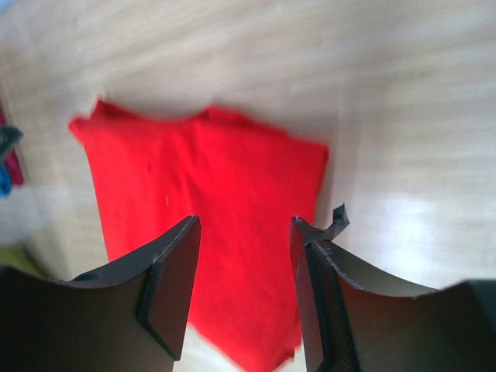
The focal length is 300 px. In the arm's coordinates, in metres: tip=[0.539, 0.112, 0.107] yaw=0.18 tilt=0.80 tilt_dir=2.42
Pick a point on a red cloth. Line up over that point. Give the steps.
Red cloth: pixel (229, 170)
Spot straight below the gripper: (292, 193)
Offset right in the image ≈ -0.049 m
Offset up in the image ≈ 0.010 m
Image right, in the arm's axes = (cos(yaw), sin(yaw)) = (cos(0.18), sin(0.18)) = (0.984, 0.179)
Image up, in the arm's axes = (-sin(yaw), cos(yaw)) = (-0.179, 0.984)
Move = offset right × image right + offset up × image up = -0.049 × (0.984, 0.179) + 0.010 × (-0.179, 0.984) = (-0.050, 0.001) m
New position = tip + move = (0.539, 0.112) + (-0.050, 0.001) = (0.489, 0.113) m
Length of the move = √((-0.050)² + 0.001²) = 0.050 m
Lined up already (within 0.02 m)? 0.050 ≥ 0.02, so no
